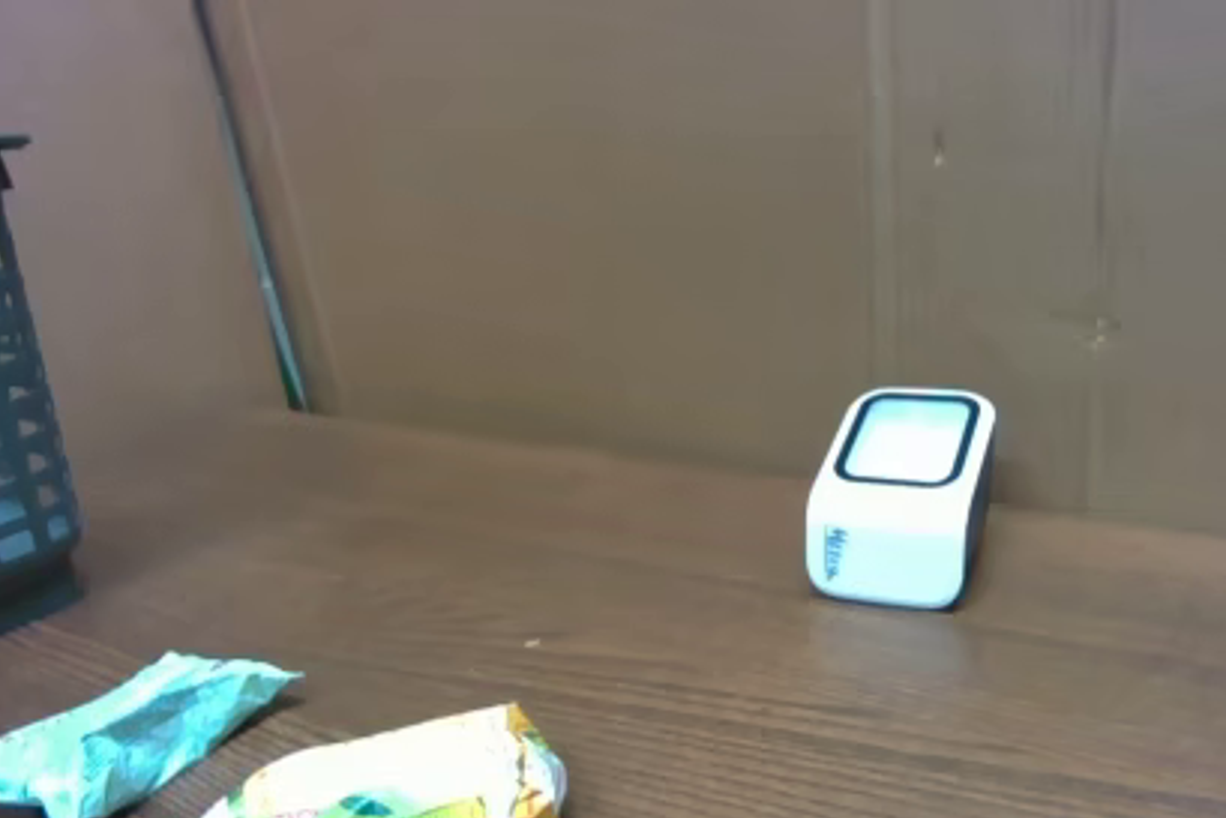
> I need the width of the teal packet.
4.7cm
> will need to grip the white barcode scanner, how wide is it
9.5cm
> What's the distance from my viewpoint to the white barcode scanner?
52.0cm
